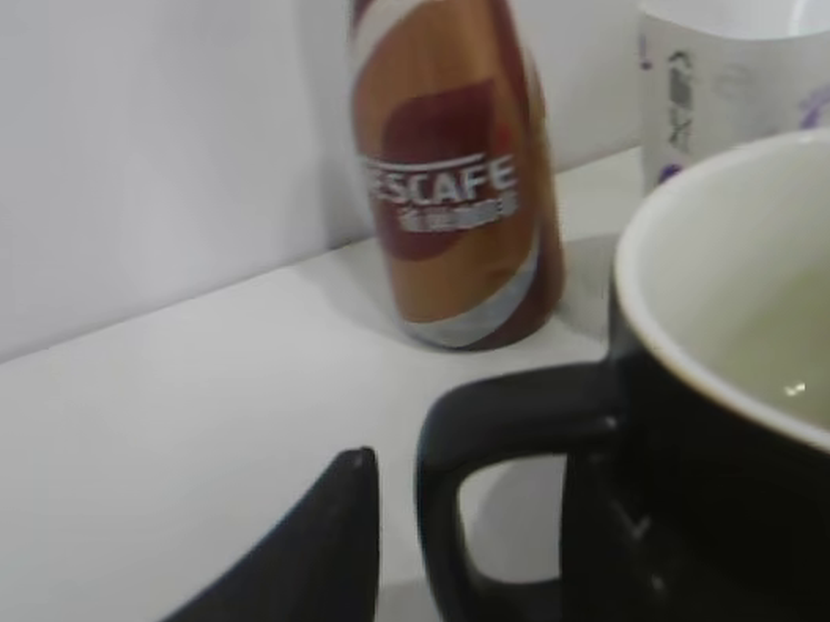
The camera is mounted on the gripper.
If this photo were mirrored by mistake, on which side of the brown coffee bottle at (x=449, y=112) would the small white bottle at (x=778, y=40) appear, right or left?
Answer: left
If the photo is flipped horizontally, on which side of the brown coffee bottle at (x=449, y=112) would the small white bottle at (x=778, y=40) appear: right or left?
Answer: left
